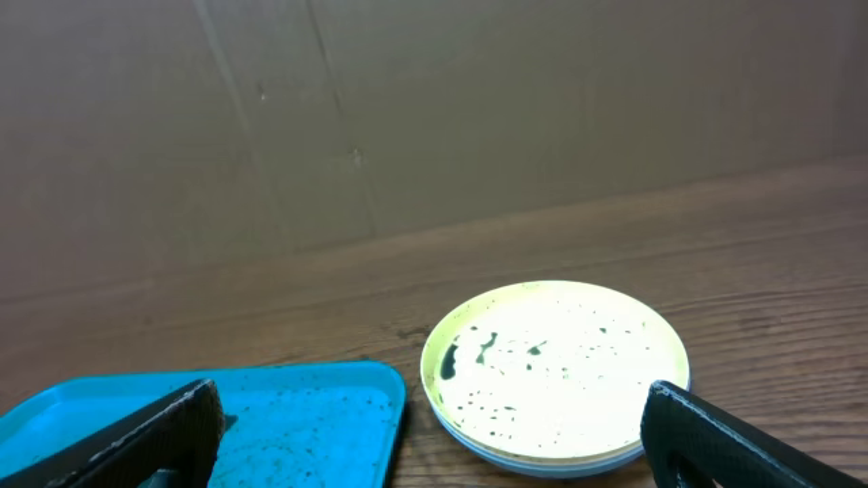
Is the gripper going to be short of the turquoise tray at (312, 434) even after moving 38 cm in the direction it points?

no

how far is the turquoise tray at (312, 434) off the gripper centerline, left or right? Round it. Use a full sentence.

I need to move sideways to line up with the turquoise tray at (312, 434), and the move is 9 cm to the left.

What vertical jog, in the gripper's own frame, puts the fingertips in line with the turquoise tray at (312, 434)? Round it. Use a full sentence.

The TCP, moving up or down in the tool frame to center on the turquoise tray at (312, 434), needs to go 20 cm down.

